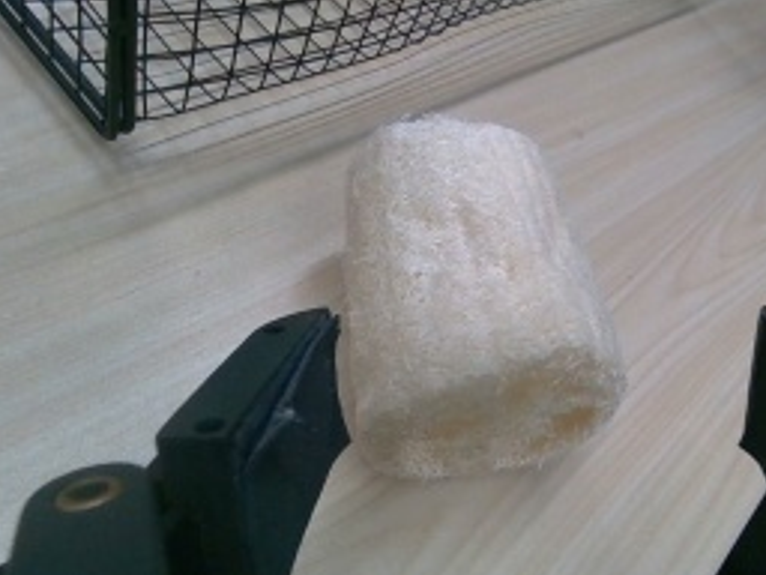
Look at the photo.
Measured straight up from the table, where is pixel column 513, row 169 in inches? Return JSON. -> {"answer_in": 2.3}
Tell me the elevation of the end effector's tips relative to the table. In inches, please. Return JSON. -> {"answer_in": 3.0}
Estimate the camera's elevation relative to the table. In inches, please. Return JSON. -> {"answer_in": 6.4}
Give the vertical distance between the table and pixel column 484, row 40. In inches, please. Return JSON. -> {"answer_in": 0.0}
